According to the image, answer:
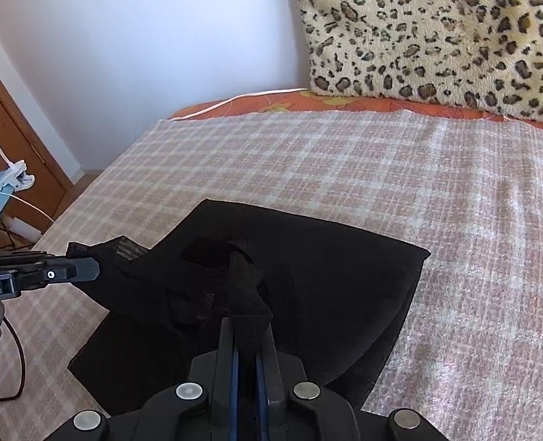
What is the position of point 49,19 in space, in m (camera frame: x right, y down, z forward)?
(-0.741, -0.724, 0.784)

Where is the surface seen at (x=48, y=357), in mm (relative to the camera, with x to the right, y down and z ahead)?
(-244, 150, 277)

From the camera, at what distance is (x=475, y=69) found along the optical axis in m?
0.324

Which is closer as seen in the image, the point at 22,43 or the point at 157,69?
the point at 157,69

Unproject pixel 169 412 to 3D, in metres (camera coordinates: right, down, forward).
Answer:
(-0.023, 0.045, 0.066)

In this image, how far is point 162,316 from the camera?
220 mm

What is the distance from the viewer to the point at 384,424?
0.069 m

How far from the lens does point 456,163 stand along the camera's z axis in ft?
0.949

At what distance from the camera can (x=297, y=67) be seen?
597 mm

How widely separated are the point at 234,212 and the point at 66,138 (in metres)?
1.550

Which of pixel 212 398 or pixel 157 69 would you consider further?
pixel 157 69

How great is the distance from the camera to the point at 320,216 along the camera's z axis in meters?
0.294

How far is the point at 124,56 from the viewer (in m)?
0.788

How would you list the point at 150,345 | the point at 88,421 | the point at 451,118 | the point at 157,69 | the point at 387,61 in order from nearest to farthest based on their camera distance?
the point at 88,421 → the point at 150,345 → the point at 451,118 → the point at 387,61 → the point at 157,69

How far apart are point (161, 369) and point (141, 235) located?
193mm

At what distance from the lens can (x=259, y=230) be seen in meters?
0.287

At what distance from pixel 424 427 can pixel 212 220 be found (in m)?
0.280

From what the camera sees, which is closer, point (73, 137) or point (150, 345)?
point (150, 345)

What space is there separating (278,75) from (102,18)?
554 millimetres

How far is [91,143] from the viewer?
130.4cm

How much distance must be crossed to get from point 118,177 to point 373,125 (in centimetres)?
42.1

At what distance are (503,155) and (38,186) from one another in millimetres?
1797

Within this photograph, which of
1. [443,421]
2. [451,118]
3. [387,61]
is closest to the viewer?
[443,421]
